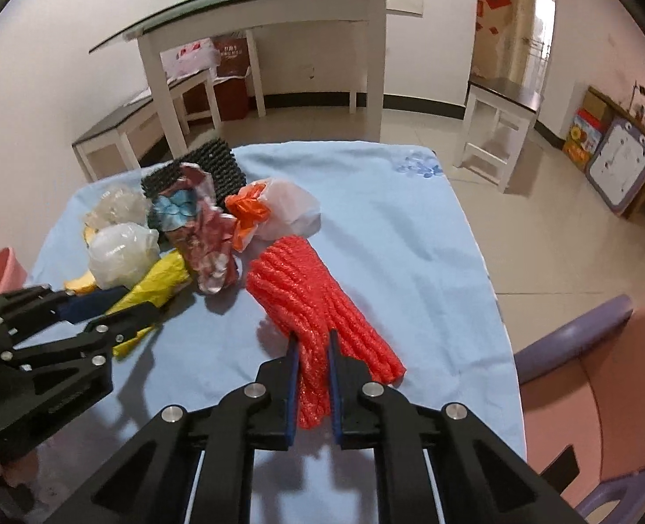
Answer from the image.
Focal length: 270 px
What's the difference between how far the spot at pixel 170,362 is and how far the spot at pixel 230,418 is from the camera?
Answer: approx. 0.087 meters
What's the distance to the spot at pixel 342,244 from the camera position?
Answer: approx. 0.201 meters
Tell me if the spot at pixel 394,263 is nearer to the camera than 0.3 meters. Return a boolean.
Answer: true
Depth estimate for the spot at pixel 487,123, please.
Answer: approx. 1.622 meters
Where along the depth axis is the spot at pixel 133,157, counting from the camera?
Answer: approx. 0.804 meters
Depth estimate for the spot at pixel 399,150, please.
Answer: approx. 0.263 meters
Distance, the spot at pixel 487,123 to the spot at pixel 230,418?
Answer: approx. 2.339 meters
